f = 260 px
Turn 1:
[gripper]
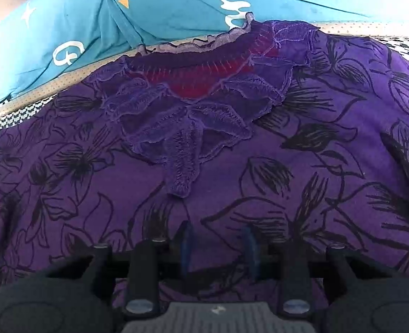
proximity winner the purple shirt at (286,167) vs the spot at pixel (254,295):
the spot at pixel (254,295)
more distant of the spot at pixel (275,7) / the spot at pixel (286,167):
the spot at pixel (275,7)
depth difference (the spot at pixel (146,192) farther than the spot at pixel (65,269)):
13 centimetres
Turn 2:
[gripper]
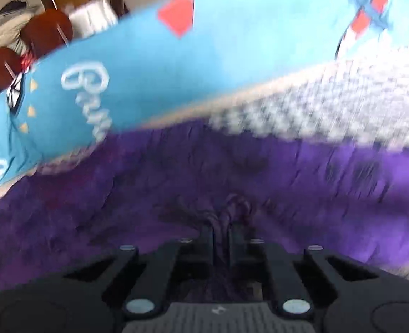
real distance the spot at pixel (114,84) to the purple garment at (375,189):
38 centimetres
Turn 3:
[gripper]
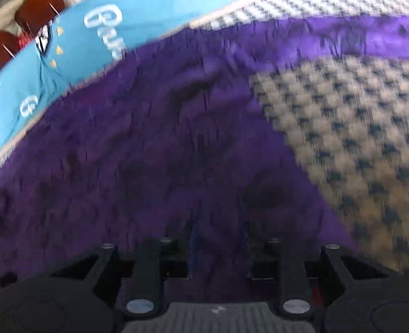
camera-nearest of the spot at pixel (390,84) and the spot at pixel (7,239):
the spot at pixel (390,84)
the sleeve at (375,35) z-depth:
22 centimetres
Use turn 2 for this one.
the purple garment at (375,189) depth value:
18 centimetres
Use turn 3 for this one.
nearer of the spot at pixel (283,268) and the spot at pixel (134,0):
the spot at pixel (283,268)
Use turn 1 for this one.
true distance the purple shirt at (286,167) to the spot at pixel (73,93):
29 centimetres
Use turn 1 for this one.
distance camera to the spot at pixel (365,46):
23 centimetres
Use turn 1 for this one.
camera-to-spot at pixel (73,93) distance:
32 centimetres
